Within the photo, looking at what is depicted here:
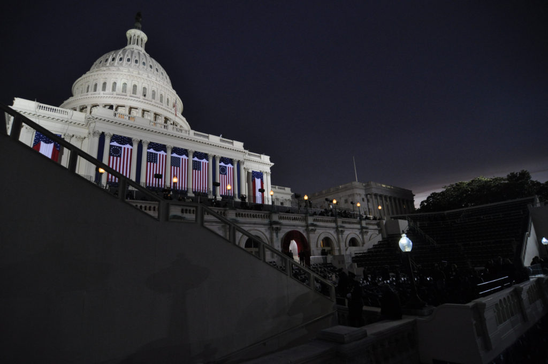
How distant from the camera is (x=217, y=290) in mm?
7684

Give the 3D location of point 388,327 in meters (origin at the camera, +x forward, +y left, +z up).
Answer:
(5.65, -2.34, -2.99)

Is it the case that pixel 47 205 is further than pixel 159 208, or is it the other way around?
pixel 159 208

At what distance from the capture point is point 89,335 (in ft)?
19.3

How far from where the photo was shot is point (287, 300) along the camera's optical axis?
898cm

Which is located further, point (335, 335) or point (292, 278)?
point (292, 278)

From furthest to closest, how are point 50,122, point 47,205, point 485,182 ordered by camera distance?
point 485,182
point 50,122
point 47,205

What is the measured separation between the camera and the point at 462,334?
610 cm

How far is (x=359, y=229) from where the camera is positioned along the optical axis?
38469mm

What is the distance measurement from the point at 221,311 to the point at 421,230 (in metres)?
36.3

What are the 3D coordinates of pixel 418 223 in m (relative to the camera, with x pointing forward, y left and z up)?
(40.22, -21.12, -6.05)

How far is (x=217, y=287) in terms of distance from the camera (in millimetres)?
7703

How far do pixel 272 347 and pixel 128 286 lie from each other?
4.57 metres

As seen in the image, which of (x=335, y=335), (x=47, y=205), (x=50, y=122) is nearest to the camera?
(x=335, y=335)

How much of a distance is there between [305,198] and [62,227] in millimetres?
33919

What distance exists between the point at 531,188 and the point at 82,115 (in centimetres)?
8949

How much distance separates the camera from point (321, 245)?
120ft

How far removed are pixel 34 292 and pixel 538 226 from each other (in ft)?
130

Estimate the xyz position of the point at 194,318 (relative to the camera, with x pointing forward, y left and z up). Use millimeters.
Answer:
(7121, 2052, -3531)

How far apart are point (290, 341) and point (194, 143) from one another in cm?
4503

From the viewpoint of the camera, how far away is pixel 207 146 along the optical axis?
167ft

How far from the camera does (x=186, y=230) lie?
7629 mm

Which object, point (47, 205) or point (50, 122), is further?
point (50, 122)
